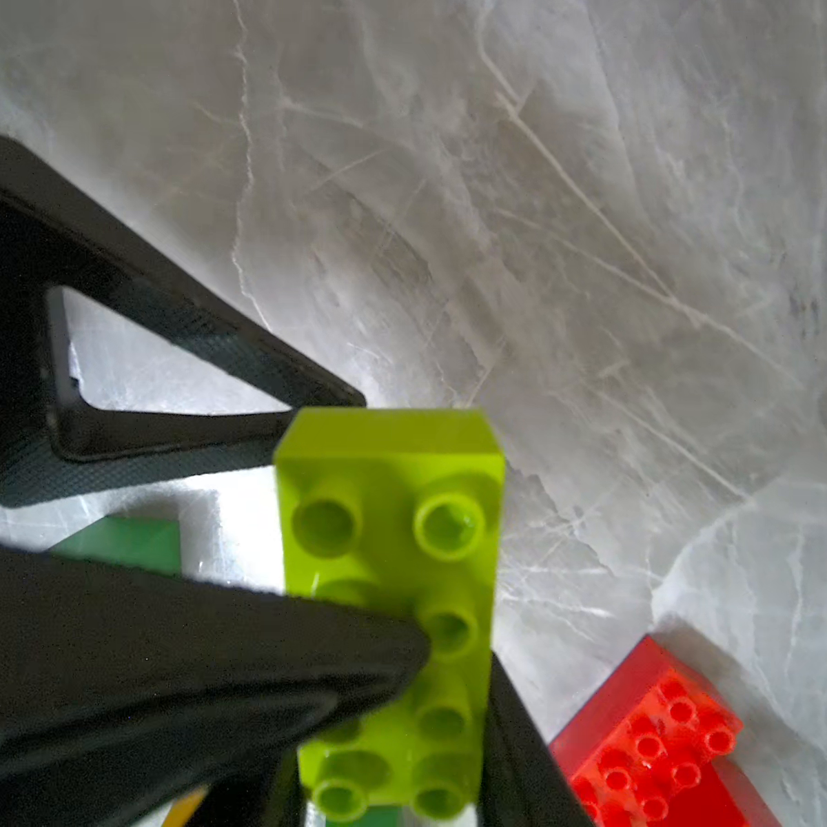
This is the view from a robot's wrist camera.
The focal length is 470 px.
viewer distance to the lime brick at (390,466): 2.6 inches
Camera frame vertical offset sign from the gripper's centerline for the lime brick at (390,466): up
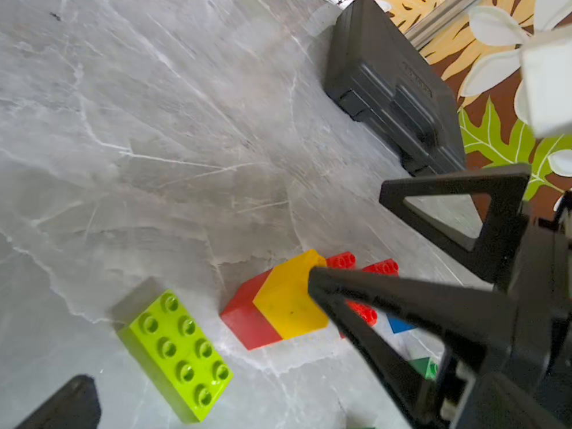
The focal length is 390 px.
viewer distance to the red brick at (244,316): 10.0 inches
